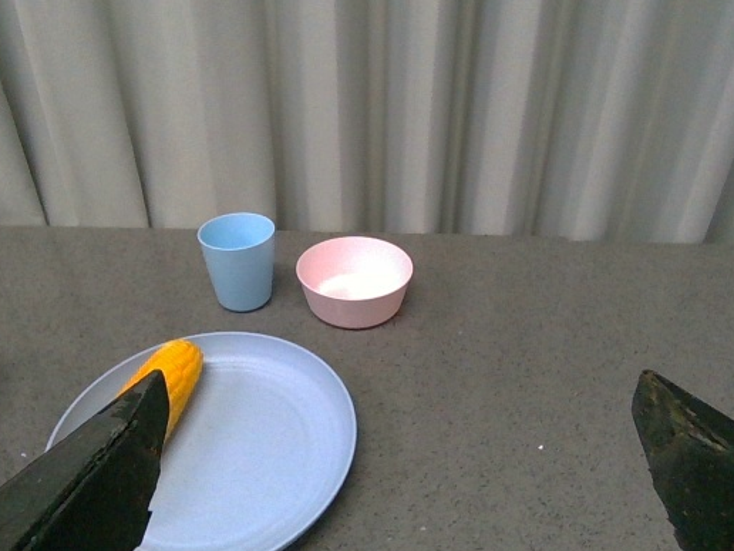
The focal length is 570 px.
Question: Please compute the straight-line distance between the surface at (160,49) and the surface at (410,107). In millimeters, please.
Answer: 294

Question: From the camera, how far is the surface at (74,453), in millimeters?
Answer: 75

Question: Taking depth into account, what's the distance between the surface at (74,453) and the surface at (363,150), in millimeters?
Answer: 655

Question: How far off is the surface at (169,493) from whoever took this picture, in millimeters?
Answer: 397

Question: what depth is the surface at (282,521) at
In millimeters, please.
Answer: 377

Question: Find the real distance, not the image one, between the surface at (507,47) and the surface at (282,521). In millimeters, please.
Answer: 531

Question: From the viewpoint of this shot, is the surface at (507,47) under 310 mm away? Write 1 for yes and 0 for no.
Answer: 0

